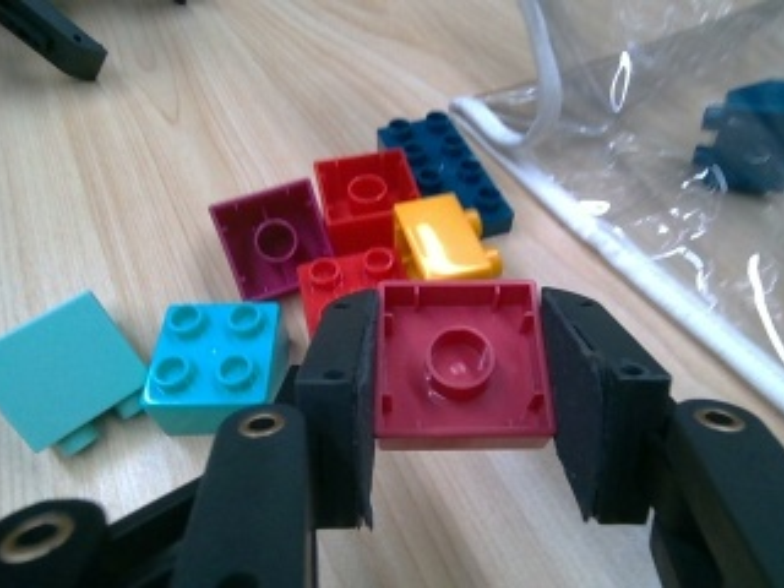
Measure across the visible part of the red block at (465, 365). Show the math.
Actual span ≈ 3.1 cm
Endpoints: (465, 280), (465, 447)
Apparent span = 447 - 280 = 167 px
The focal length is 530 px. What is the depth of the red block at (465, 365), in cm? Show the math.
Distance from the camera = focal length * actual span / apparent span = 530 * 3.1 / 167 = 9.8 cm
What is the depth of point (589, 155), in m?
0.22
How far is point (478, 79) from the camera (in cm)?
25.9
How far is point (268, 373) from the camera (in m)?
0.14
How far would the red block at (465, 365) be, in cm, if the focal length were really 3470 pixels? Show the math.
Distance from the camera = focal length * actual span / apparent span = 3470 * 3.1 / 167 = 64.4 cm
